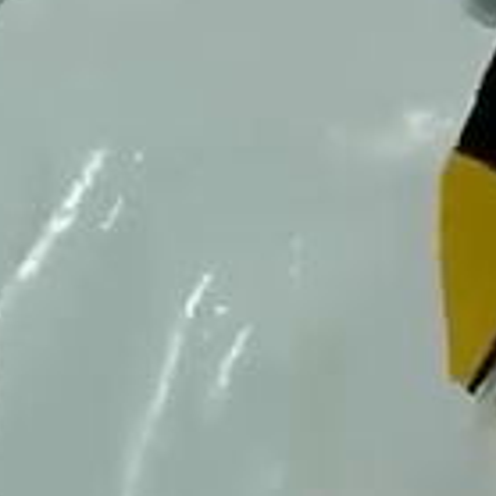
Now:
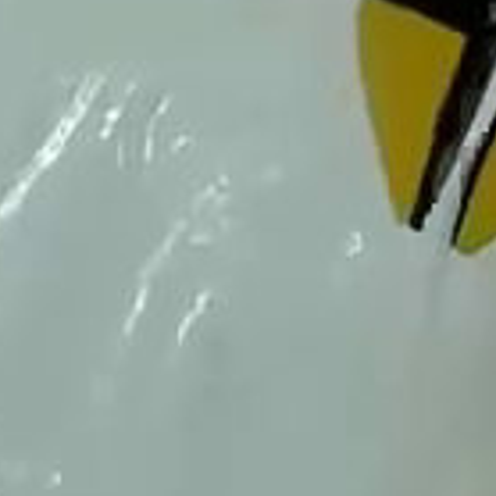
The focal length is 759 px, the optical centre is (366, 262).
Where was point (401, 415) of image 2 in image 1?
out of view
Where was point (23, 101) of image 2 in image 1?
[36, 186]
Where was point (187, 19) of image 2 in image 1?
[208, 110]
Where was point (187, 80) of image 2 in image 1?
[210, 174]
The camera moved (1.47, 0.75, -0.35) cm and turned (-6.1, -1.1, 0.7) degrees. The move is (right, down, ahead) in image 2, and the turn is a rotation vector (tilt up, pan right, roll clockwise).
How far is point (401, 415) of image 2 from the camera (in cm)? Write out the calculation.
Match in image 1: out of view, so can't triangulate
Depth by eye ~ 18.3 cm
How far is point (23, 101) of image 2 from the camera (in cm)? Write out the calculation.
Match in image 1: (36, 186)
Lens distortion: too large to triangulate
Depth by eye ~ 30.9 cm
